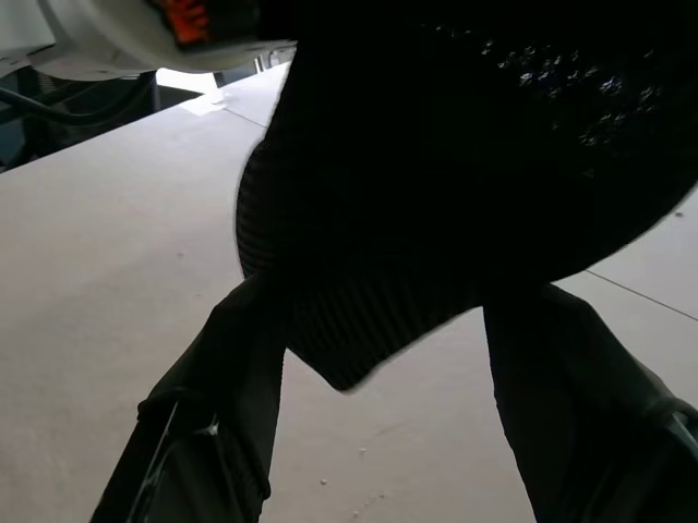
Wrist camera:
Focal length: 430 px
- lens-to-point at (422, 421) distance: 19.0 cm
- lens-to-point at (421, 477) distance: 17.5 cm
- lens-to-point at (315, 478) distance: 18.2 cm
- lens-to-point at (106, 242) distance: 34.4 cm
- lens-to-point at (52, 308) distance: 28.7 cm
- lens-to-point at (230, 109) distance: 54.2 cm
